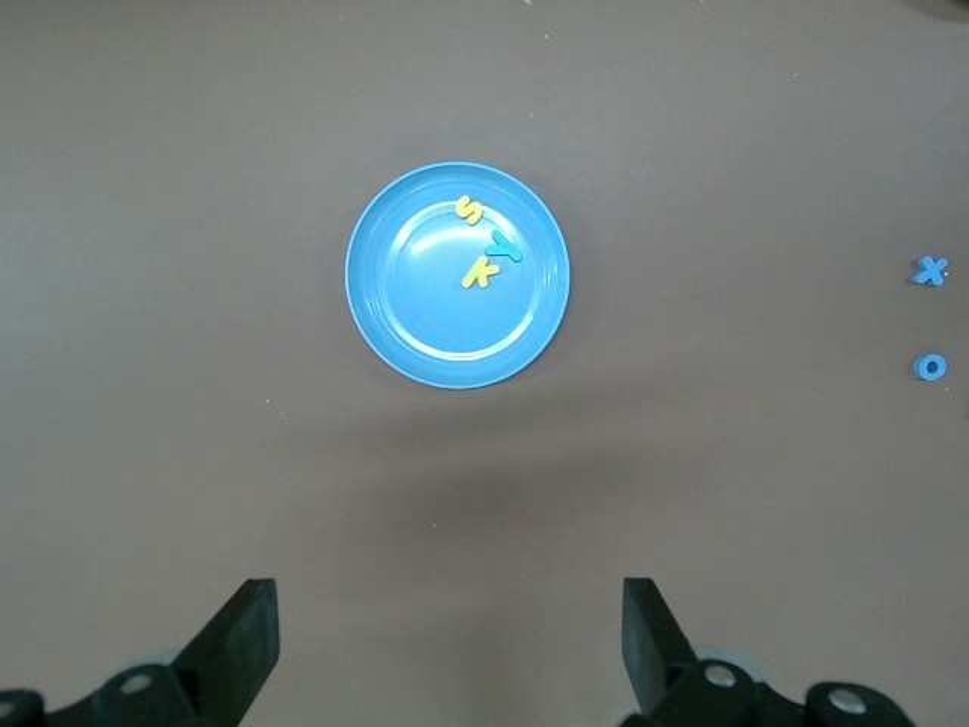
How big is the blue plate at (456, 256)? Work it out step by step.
Real size ≈ 19.7 cm
Edge pixels: (457, 162), (457, 388)
Size in the image = 388 - 162 = 226 px
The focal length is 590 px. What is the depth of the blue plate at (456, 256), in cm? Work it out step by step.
Distance = focal length * real size / size in the image = 590 * 19.7 / 226 = 51.4 cm
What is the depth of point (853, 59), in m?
0.502
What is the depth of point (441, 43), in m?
0.504
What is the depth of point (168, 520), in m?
0.578
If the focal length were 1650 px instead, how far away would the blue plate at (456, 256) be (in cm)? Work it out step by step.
Distance = focal length * real size / size in the image = 1650 * 19.7 / 226 = 143.8 cm
